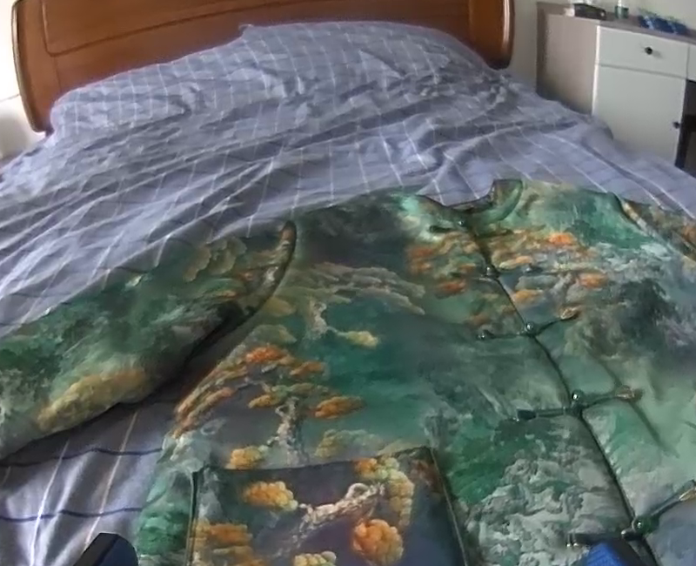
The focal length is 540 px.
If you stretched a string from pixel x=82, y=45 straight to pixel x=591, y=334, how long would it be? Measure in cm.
Roughly 204.8 cm.
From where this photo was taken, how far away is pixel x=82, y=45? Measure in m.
Roughly 1.741 m.
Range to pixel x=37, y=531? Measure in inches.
Roughly 11.0 in.
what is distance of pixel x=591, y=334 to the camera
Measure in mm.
Roughly 387 mm.
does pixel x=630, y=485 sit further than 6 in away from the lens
Yes.
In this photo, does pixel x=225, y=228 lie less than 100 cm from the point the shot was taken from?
Yes.
